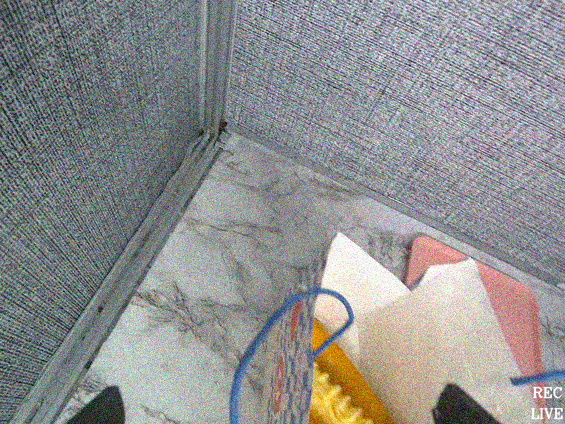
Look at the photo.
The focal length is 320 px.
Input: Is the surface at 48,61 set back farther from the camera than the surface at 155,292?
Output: No
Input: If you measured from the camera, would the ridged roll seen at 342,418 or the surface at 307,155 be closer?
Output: The ridged roll seen at 342,418
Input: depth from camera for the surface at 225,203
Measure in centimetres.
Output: 56 cm
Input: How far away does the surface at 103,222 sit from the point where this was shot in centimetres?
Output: 46 cm
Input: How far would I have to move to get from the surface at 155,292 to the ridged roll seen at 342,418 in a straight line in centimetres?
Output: 30 cm
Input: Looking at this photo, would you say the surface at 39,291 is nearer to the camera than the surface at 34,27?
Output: No
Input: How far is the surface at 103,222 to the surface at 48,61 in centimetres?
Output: 23 cm
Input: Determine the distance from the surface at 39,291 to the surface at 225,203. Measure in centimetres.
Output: 29 cm
